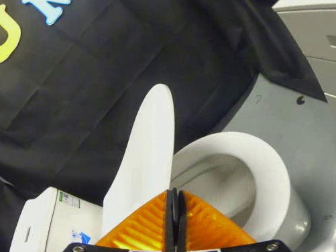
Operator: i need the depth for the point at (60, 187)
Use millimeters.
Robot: 1021 mm
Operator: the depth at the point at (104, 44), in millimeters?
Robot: 957 mm
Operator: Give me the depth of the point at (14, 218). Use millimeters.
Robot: 773 mm
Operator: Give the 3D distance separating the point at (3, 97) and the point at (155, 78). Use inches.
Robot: 31.4 in
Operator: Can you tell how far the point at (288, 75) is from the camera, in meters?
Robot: 0.923 m
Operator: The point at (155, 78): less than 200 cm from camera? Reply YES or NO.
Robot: YES
